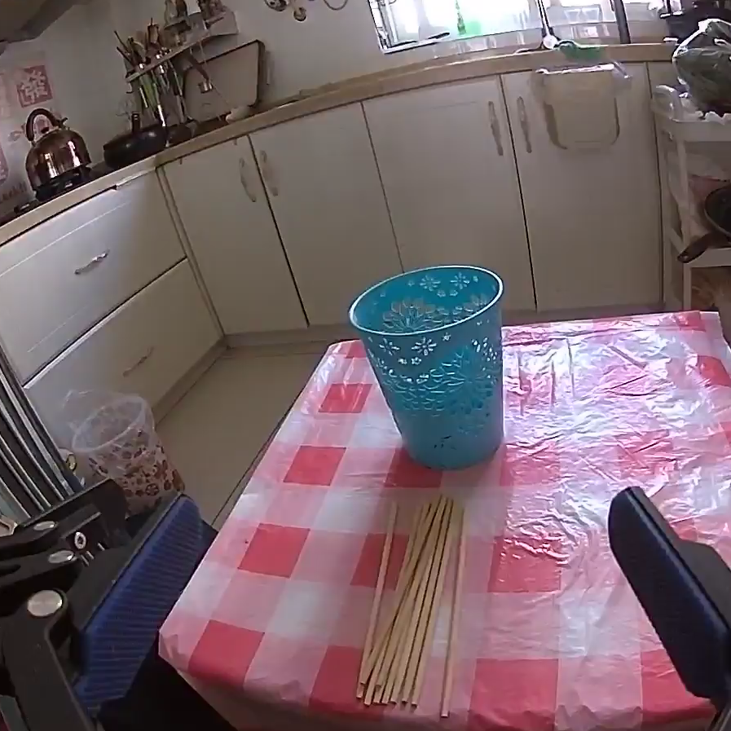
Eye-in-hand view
What horizontal direction, left or right, takes the red-and-white checked cloth @ (570, 695) to the teal cut-out basket @ (438, 397) in this picture? left
Is the teal cut-out basket @ (438, 397) less wide than 19 cm? Reply YES or NO. YES.
When the red-and-white checked cloth @ (570, 695) is moved over to the teal cut-out basket @ (438, 397), does it end up farther from the camera or closer to it? farther
